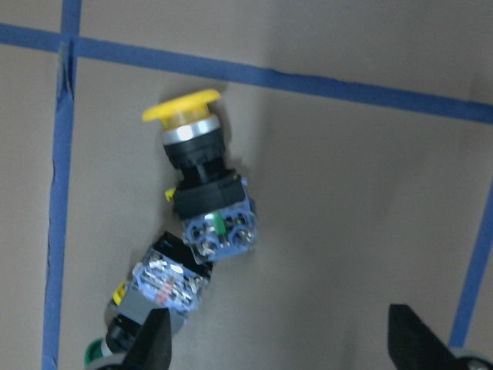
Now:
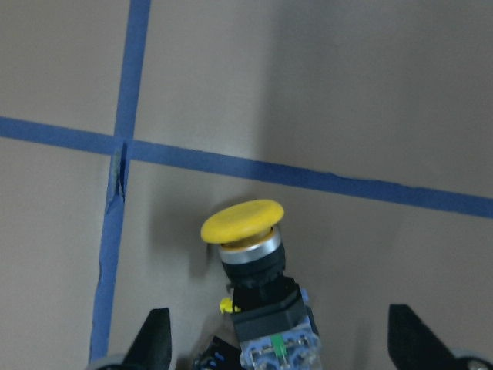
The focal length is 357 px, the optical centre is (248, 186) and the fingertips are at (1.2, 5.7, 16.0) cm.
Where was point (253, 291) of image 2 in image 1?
[192, 171]
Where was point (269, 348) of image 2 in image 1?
[209, 226]
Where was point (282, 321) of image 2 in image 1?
[220, 199]
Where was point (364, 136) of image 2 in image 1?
[303, 32]
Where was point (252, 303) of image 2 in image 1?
[192, 183]
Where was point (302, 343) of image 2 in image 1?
[240, 222]
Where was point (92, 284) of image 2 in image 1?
[47, 182]
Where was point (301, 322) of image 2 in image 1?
[238, 201]
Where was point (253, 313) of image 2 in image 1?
[191, 191]
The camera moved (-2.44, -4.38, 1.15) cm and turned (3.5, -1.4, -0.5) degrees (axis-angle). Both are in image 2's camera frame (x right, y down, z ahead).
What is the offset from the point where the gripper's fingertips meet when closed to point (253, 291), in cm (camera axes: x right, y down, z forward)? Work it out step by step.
In image 1: (192, 171)
Lens distortion: small
Without the rotation = (192, 171) rotated by (-3.5, 1.4, 0.5) degrees = (201, 192)
Parallax in y = 192 - 291 = -99 px
Pixels from centre = 192 - 186 = 6 px
Depth = (focal length * move down - pixels from centre * move ahead) / parallax = (357 * (-4.38) - 6 * 1.15) / (-99) = (-1563.66 - 6.9) / (-99) = -1570.56 / (-99) = 15.9 cm
Right of the camera = (x - centre x) * depth / focal length = (253 - 248) * 15.9 / 357 = 0.2 cm
Down from the camera = (y - centre y) * depth / focal length = (291 - 186) * 15.9 / 357 = 4.7 cm
Offset = (right, down, depth) - fingertips = (0.2, 4.7, 15.9) - (1.2, 5.7, 16.0) = (-1.0, -1.0, -0.1) cm
Between the fingers? maybe
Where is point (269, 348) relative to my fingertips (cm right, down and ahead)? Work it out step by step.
In image 1: (209, 226)
Lens distortion: small
Without the rotation = (209, 226) rotated by (-3.5, 1.4, 0.5) degrees = (217, 248)
Parallax in y = 248 - 348 = -100 px
Pixels from centre = 248 - 186 = 62 px
Depth = (focal length * move down - pixels from centre * move ahead) / parallax = (357 * (-4.38) - 62 * 1.15) / (-100) = (-1563.66 - 71.3) / (-100) = -1634.96 / (-100) = 16.3 cm
Right of the camera = (x - centre x) * depth / focal length = (269 - 248) * 16.3 / 357 = 1.0 cm
Down from the camera = (y - centre y) * depth / focal length = (348 - 186) * 16.3 / 357 = 7.4 cm
Offset = (right, down, depth) - fingertips = (1.0, 7.4, 16.3) - (1.2, 5.7, 16.0) = (-0.2, 1.7, 0.3) cm
Between the fingers? maybe
